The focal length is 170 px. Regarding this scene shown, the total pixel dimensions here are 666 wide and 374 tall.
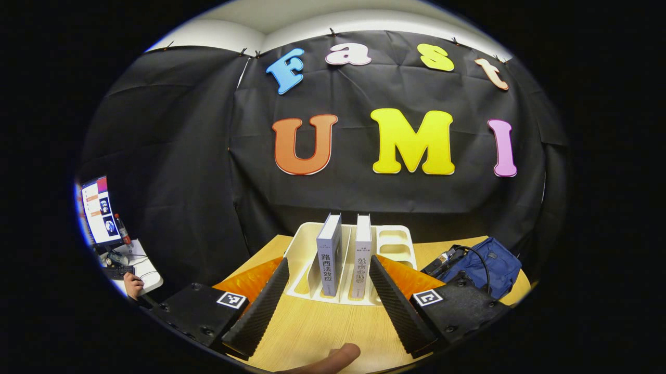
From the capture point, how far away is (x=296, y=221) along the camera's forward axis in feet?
2.35

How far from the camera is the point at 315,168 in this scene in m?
0.65

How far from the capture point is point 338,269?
0.40m

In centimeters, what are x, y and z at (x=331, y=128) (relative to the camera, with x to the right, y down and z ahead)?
(-0.2, -27.8, 61.4)

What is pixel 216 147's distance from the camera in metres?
0.65

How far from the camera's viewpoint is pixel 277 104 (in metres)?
0.65

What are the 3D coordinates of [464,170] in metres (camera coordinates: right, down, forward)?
(0.534, -0.086, 0.500)

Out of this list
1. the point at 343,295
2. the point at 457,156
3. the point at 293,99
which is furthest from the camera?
the point at 293,99

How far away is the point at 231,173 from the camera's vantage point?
2.428 ft

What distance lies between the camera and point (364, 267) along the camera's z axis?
317mm

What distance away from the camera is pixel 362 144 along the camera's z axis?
0.60 m

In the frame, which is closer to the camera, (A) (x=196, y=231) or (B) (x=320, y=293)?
(B) (x=320, y=293)

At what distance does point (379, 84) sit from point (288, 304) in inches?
37.11

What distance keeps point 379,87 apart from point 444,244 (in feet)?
2.75

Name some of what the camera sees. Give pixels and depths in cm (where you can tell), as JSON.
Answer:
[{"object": "monitor", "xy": [99, 210]}, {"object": "bag", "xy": [491, 262]}, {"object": "cream bookshelf", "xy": [396, 244], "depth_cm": 39.1}]

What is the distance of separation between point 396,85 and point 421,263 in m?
0.82

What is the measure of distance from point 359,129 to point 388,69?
0.38m

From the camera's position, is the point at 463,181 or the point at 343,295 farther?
the point at 463,181
